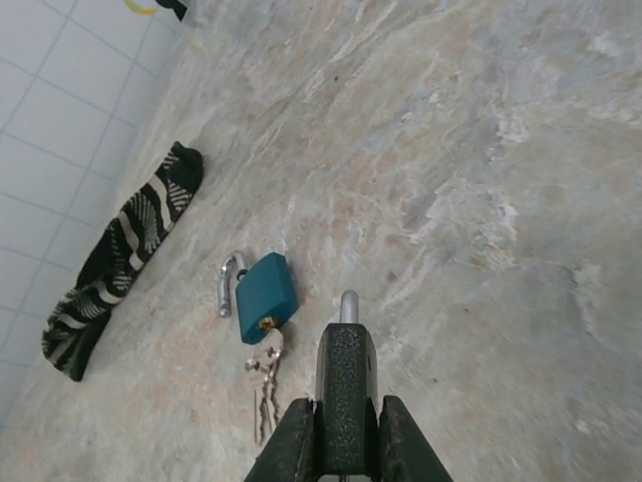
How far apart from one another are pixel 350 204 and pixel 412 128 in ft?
0.156

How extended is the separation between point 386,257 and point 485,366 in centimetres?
6.8

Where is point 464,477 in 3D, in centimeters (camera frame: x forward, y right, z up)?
(14.5, 4.5, -7.4)

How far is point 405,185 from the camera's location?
0.215 metres

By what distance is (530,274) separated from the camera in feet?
0.508

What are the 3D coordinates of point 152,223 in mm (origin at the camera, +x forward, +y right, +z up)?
(429, -150, 16)

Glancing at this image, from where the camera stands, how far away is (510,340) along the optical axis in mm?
151

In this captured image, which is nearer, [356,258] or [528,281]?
[528,281]

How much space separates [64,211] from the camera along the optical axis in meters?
0.652

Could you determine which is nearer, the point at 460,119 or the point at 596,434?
the point at 596,434

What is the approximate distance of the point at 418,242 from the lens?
197 mm

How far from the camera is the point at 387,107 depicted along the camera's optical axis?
0.248 metres

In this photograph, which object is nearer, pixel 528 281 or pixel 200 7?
pixel 528 281

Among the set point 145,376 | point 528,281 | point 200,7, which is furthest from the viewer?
point 200,7

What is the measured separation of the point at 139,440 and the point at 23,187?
1.494 ft

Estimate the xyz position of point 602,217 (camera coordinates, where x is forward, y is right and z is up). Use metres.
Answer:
(0.144, 0.088, 0.007)

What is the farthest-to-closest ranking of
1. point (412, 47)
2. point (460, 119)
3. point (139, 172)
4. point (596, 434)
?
point (139, 172) > point (412, 47) > point (460, 119) > point (596, 434)

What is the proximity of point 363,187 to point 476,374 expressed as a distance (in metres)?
0.113

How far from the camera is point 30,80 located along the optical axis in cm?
62.2

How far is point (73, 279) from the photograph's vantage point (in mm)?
659

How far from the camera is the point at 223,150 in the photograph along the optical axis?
15.30 inches

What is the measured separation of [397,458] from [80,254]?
691 millimetres

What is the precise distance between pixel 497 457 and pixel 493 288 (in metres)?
0.054
